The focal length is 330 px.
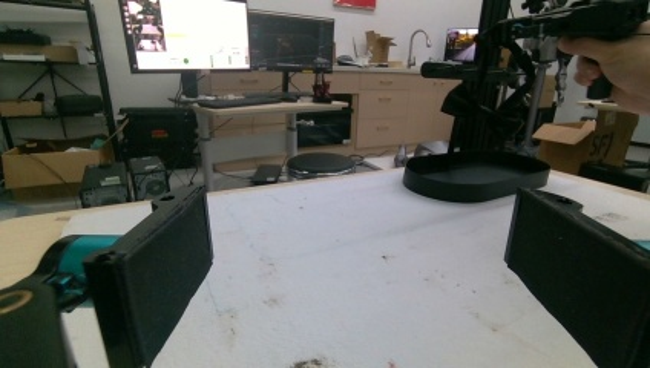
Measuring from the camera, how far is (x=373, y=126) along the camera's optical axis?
319.5 centimetres

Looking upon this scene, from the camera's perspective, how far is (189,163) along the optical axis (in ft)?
8.691

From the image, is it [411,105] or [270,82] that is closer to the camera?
[270,82]

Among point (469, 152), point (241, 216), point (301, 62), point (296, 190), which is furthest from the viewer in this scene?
point (301, 62)

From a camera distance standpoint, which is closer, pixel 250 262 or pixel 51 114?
pixel 250 262

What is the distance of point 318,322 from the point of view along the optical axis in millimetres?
252

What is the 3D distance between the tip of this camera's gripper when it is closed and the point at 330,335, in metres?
0.164

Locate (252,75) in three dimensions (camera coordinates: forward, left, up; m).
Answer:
(2.570, 0.565, 0.837)

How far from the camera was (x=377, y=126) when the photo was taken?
321.0 cm

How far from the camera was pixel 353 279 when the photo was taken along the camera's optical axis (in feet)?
1.000

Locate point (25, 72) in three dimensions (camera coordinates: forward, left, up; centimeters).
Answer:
(247.2, 224.3, 83.2)

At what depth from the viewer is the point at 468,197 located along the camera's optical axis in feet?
1.607

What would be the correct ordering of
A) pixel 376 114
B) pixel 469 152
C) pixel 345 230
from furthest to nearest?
pixel 376 114 > pixel 469 152 > pixel 345 230

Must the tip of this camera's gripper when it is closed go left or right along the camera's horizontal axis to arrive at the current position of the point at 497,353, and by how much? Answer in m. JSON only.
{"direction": "right", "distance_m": 0.110}

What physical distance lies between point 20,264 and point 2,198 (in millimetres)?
2432

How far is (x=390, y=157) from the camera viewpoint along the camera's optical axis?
3.330 metres

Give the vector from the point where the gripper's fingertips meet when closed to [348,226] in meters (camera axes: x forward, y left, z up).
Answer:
(0.298, -0.019, -0.044)

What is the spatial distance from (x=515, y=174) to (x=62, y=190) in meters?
2.514

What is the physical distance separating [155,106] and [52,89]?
2.398ft

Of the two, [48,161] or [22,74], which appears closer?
[48,161]

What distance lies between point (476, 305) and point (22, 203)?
2626mm

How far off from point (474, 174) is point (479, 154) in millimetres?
82

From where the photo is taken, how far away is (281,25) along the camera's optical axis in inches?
75.35

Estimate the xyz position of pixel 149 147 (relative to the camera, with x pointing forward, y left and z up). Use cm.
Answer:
(253.3, 134.4, 27.7)

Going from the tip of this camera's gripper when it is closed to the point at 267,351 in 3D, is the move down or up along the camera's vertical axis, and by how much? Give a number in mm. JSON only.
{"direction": "down", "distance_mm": 106}

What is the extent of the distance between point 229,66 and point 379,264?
170.9 centimetres

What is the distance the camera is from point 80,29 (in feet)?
8.148
